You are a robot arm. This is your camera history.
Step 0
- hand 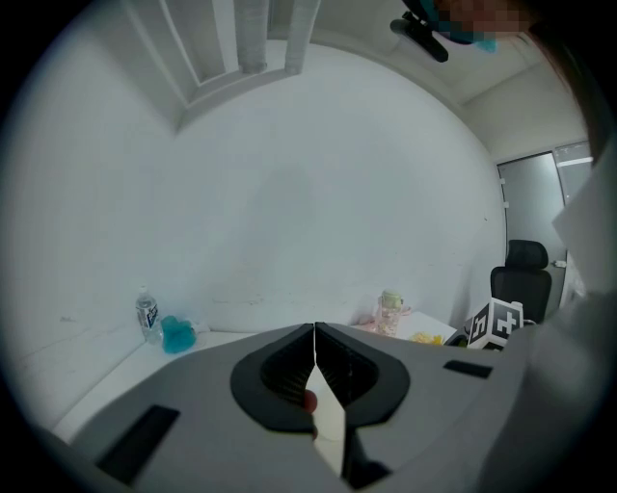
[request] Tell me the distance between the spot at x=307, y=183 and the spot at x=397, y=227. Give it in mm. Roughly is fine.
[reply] 447
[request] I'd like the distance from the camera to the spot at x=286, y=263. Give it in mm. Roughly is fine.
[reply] 517
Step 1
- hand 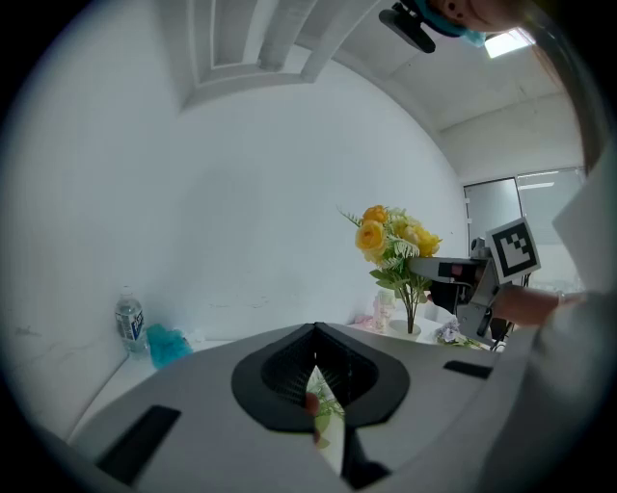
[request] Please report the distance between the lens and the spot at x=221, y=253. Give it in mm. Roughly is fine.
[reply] 416
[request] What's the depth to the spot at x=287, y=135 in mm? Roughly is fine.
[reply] 498
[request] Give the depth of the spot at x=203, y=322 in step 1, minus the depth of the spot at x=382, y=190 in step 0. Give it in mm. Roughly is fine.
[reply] -197
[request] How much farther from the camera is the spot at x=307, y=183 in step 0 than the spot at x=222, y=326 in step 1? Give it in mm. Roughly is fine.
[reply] 109
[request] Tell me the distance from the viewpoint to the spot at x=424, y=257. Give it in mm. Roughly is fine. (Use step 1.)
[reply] 178
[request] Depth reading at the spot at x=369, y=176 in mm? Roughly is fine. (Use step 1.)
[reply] 674
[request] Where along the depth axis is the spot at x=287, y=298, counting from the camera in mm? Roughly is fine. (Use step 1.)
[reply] 506
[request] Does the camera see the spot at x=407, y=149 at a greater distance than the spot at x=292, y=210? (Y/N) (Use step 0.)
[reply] Y
